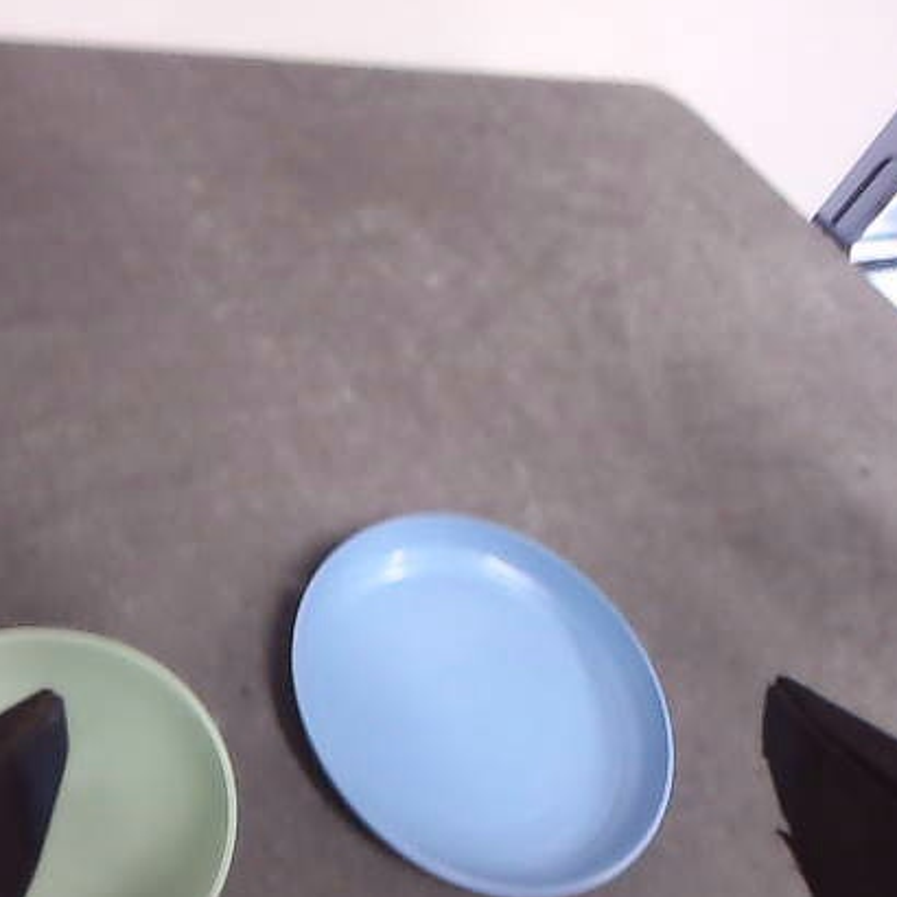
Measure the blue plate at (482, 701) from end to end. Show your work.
True size: about 19.8 cm
Endpoints: (331, 554), (636, 859)
Size in the image = sqrt((636 - 331)^2 + (859 - 554)^2) = 431 px
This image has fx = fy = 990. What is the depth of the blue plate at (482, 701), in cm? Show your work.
Distance from the camera = focal length * true size / size in the image = 990 * 19.8 / 431 = 45.5 cm
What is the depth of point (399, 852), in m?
0.415
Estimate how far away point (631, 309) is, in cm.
80.9
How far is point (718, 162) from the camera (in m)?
1.080
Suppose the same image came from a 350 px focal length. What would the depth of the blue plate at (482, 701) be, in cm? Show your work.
Distance from the camera = focal length * true size / size in the image = 350 * 19.8 / 431 = 16.1 cm
